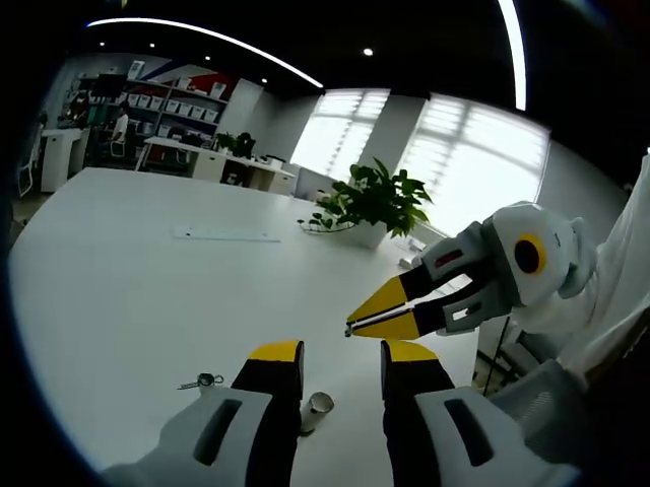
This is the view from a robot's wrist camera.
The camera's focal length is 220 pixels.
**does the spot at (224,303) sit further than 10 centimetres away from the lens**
yes

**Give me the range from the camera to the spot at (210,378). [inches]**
around 4.4 inches

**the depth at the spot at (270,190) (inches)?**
around 118.4 inches

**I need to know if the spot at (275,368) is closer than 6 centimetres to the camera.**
no

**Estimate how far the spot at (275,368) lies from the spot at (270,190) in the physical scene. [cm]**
around 322.3 centimetres

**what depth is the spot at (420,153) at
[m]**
around 2.377 metres

